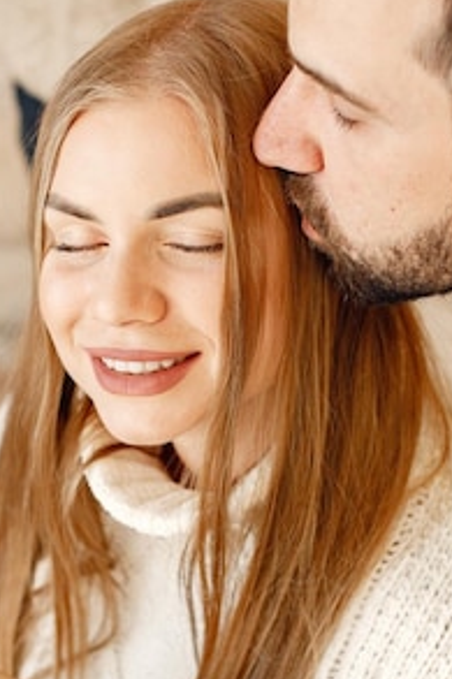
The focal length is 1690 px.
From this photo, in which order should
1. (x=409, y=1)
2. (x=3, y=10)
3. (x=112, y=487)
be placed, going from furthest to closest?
1. (x=3, y=10)
2. (x=112, y=487)
3. (x=409, y=1)

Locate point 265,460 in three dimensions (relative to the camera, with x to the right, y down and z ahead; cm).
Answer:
(3, 8, 119)

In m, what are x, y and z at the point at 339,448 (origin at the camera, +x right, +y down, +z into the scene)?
(0.08, 0.08, 1.17)

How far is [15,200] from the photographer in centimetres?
258

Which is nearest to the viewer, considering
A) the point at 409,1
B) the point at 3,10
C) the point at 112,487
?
the point at 409,1

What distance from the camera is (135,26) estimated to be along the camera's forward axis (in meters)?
1.15

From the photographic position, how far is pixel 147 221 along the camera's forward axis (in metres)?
1.09

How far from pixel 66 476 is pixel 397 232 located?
358 millimetres

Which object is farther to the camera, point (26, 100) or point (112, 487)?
point (26, 100)

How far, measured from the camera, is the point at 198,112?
1.10m

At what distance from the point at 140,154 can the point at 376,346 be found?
0.75 ft

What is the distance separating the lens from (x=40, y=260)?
1.19 metres

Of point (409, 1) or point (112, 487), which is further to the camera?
point (112, 487)

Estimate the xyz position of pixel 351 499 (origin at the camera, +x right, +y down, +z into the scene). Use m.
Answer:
(0.09, 0.11, 1.16)

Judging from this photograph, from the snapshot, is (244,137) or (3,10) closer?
(244,137)

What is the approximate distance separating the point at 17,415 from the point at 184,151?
33 centimetres

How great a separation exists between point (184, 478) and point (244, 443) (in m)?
0.11

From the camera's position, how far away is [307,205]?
1.10 meters

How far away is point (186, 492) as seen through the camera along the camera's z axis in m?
1.22

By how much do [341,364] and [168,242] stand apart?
0.16 metres

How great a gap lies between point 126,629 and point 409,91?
1.61 feet

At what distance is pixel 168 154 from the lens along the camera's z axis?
1.09m

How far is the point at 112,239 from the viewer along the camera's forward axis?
3.60ft
